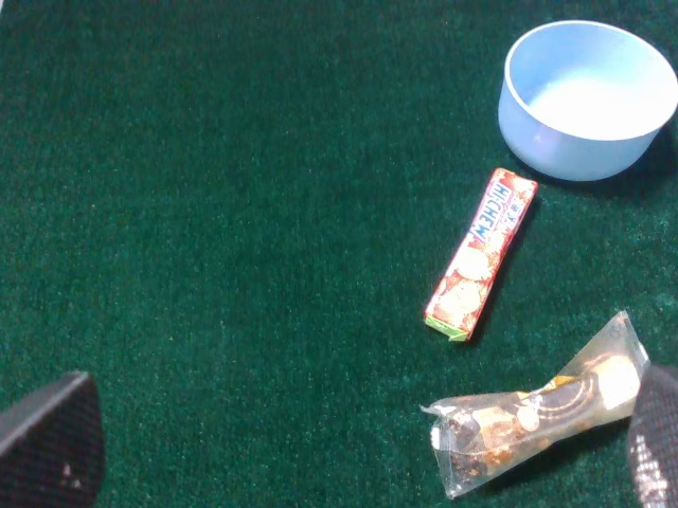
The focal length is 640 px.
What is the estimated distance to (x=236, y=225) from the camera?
43.6cm

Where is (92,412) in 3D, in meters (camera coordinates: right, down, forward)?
(-0.041, 0.027, 0.109)

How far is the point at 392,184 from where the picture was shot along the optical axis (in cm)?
45.5

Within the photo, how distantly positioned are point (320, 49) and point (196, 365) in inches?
11.23

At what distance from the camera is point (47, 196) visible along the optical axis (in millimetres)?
451

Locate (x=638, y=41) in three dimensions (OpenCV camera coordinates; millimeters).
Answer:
(208, -146, 452)

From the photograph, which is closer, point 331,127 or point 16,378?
point 16,378

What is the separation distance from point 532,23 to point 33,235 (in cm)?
42.5

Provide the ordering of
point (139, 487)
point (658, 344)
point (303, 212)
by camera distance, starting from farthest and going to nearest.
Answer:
point (303, 212), point (658, 344), point (139, 487)

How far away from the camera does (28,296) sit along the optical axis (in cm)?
40.9

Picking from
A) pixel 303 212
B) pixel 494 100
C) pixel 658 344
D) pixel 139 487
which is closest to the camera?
pixel 139 487

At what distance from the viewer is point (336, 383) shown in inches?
14.82

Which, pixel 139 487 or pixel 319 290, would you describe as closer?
pixel 139 487

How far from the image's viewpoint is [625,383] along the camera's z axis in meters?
0.35

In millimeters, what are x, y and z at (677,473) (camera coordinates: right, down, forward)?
(51, 34, 98)

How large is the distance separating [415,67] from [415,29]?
1.84 inches

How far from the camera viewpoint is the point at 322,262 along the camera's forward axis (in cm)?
42.0

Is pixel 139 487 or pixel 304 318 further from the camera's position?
pixel 304 318

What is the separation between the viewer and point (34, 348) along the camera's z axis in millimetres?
390

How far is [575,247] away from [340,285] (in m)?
0.16

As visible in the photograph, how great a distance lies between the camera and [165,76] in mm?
514

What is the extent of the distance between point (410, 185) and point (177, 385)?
0.21 meters

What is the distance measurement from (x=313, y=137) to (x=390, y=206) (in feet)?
0.28
